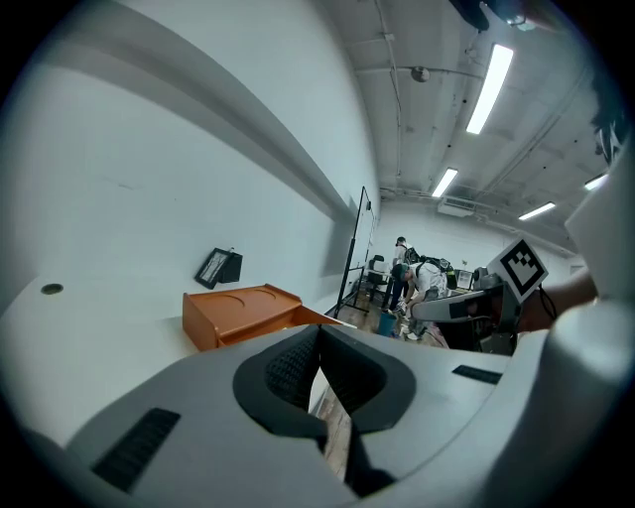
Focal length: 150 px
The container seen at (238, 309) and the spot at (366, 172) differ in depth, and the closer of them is the container seen at (238, 309).
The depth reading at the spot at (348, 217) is 2.34 metres.
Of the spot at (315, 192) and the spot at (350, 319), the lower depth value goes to the spot at (315, 192).
